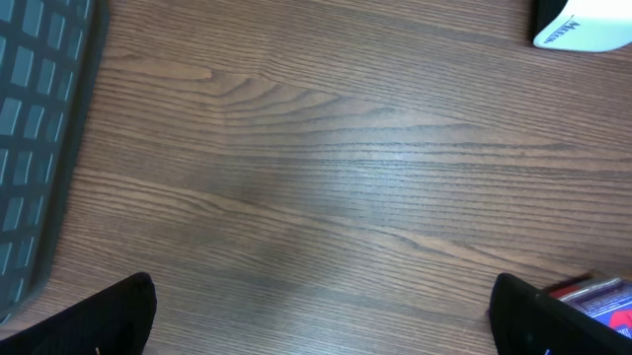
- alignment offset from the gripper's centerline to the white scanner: right by 9 inches, up by 3 inches
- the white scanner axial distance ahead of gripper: 10 inches
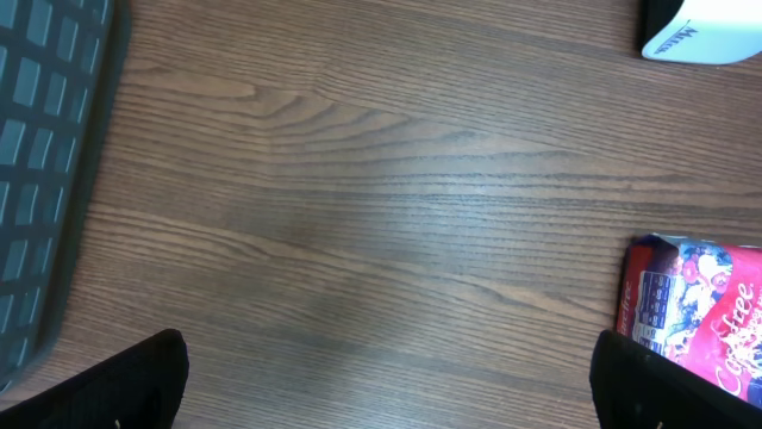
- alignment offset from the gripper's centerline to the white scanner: right by 9 inches, up by 3 inches
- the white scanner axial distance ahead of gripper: 10 inches
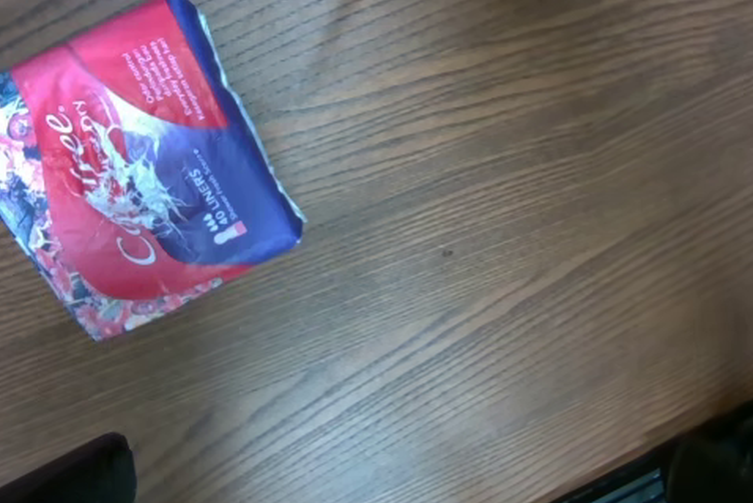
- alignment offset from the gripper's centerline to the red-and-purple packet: left by 5 inches, up by 1 inch
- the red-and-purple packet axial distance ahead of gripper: 6 inches
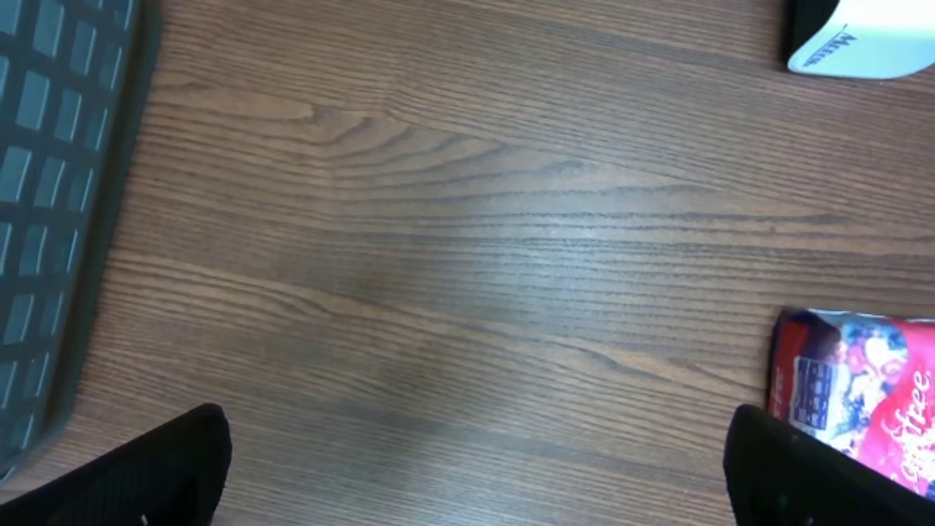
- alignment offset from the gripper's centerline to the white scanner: right by 9 inches, up by 3 inches
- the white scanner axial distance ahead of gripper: 10 inches
